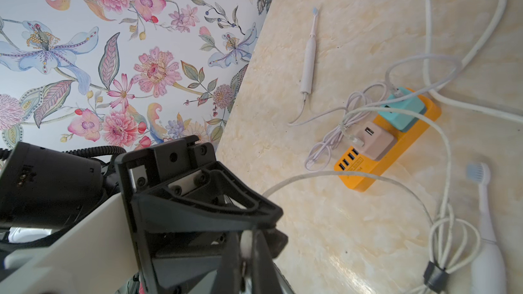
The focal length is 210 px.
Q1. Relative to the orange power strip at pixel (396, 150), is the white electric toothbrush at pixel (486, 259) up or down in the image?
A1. down

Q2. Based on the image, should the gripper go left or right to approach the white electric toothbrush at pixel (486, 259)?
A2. right

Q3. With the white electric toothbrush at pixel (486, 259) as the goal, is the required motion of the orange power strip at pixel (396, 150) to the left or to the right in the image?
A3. right

